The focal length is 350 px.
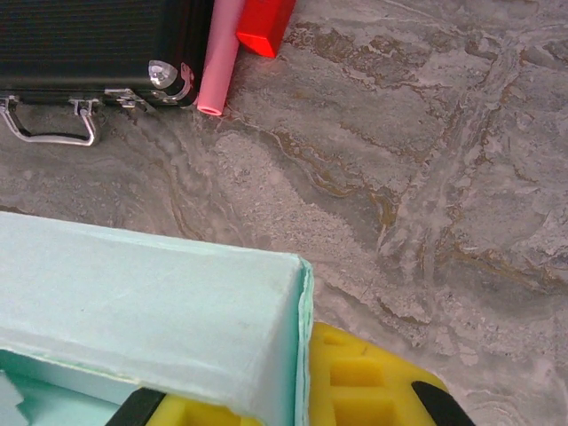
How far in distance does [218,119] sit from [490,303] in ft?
0.868

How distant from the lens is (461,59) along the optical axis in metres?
0.274

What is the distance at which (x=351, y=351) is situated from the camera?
75mm

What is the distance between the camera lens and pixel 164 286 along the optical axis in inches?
3.01

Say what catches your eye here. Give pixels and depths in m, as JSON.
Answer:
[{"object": "paper box", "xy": [151, 303], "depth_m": 0.073}]

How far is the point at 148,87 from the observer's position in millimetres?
271

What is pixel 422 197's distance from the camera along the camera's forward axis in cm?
26.7

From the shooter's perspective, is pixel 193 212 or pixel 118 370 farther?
pixel 193 212

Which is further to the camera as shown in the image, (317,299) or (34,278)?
(317,299)

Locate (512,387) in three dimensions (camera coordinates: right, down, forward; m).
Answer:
(0.157, 0.120, 0.236)

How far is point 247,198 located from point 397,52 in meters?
0.175

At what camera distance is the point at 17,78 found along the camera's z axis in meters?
0.293

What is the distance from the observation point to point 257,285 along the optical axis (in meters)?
0.076

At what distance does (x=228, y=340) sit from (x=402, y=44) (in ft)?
0.971

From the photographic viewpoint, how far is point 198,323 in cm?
6.8

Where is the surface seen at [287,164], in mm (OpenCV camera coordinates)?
(2, -41, 294)

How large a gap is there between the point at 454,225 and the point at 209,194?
0.201 m

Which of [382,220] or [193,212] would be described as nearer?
[382,220]
